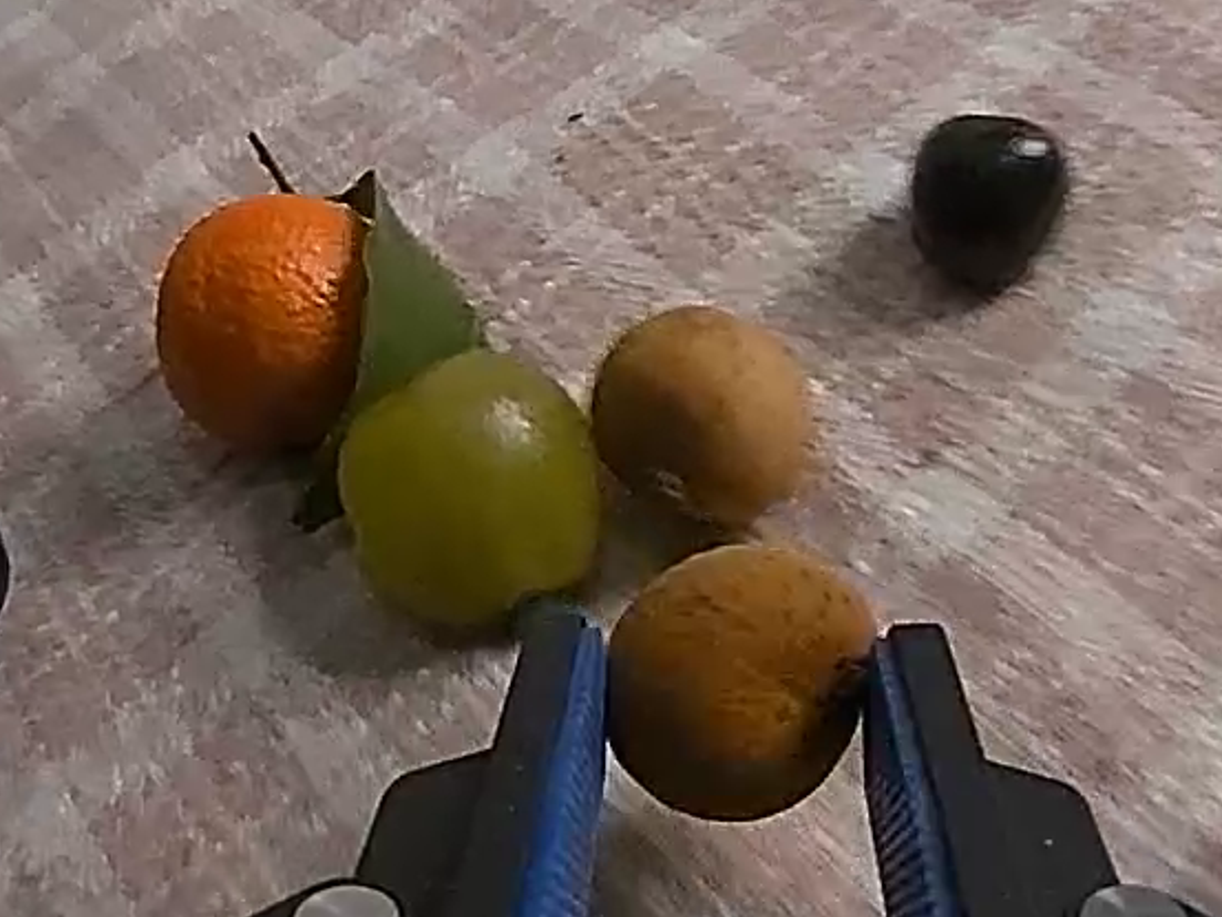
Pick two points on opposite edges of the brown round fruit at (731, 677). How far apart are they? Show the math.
Actual size ≈ 2.6 cm
Opposite edges: (696, 817), (766, 543)
Apparent size = sqrt((766 - 696)^2 + (817 - 543)^2) = 283 px
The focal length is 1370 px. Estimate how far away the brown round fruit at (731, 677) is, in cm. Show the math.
Depth = focal length * actual size / apparent size = 1370 * 2.6 / 283 = 12.6 cm
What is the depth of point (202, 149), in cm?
24.0
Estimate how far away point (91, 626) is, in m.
0.176
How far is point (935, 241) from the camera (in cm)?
19.1
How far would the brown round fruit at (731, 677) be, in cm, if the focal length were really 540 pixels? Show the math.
Depth = focal length * actual size / apparent size = 540 * 2.6 / 283 = 5.0 cm
